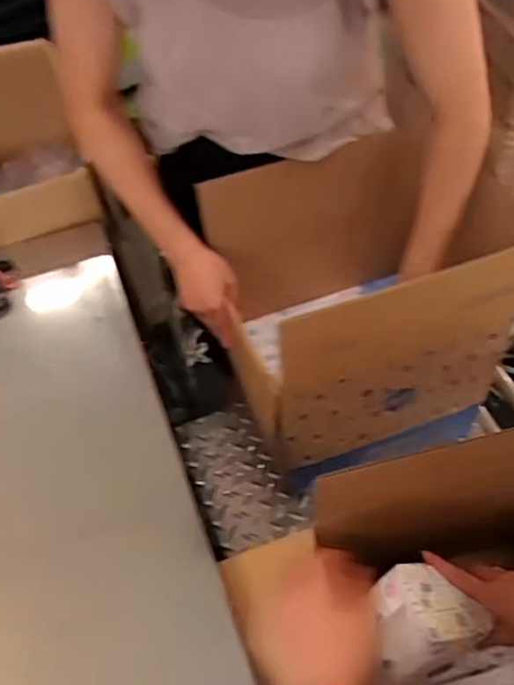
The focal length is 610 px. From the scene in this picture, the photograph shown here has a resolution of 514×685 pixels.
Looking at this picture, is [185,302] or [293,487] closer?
[185,302]

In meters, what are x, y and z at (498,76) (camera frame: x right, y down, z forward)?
(0.452, -0.493, 1.163)

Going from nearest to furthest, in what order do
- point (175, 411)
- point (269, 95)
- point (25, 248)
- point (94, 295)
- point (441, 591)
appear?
point (441, 591)
point (269, 95)
point (94, 295)
point (25, 248)
point (175, 411)

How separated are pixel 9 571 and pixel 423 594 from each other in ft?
1.612

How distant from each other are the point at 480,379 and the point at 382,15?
504mm

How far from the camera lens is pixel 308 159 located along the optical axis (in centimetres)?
83.3

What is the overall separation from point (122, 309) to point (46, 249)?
0.178 metres

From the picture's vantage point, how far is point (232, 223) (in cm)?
86.7

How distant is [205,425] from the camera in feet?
3.611

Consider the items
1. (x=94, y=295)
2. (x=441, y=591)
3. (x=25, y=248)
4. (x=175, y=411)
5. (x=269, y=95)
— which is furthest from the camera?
(x=175, y=411)

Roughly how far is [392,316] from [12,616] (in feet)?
1.869

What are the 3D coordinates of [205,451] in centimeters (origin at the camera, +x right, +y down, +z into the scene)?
(-8.9, 19.3, 107.1)

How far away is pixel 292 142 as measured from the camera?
2.616ft

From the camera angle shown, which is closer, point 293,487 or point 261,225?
point 261,225

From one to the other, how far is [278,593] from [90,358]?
1.500 ft

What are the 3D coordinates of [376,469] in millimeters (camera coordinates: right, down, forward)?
(107, 114, 536)

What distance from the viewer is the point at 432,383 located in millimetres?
852

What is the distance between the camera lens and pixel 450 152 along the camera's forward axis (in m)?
0.718

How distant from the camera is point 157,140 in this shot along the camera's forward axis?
868 millimetres

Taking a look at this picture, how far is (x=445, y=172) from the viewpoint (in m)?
0.738

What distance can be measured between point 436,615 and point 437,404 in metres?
0.375

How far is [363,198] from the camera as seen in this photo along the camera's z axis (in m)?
0.901
